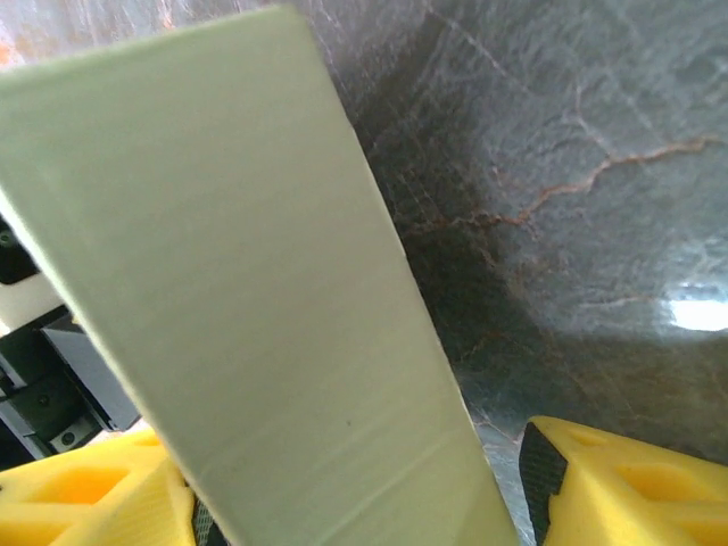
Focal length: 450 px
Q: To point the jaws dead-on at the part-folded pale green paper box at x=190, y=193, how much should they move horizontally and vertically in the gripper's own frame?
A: left by 2.3 centimeters; up by 5.6 centimeters
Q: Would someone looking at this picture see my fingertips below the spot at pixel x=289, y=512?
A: no
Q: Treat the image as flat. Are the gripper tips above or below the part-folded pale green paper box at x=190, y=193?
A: below
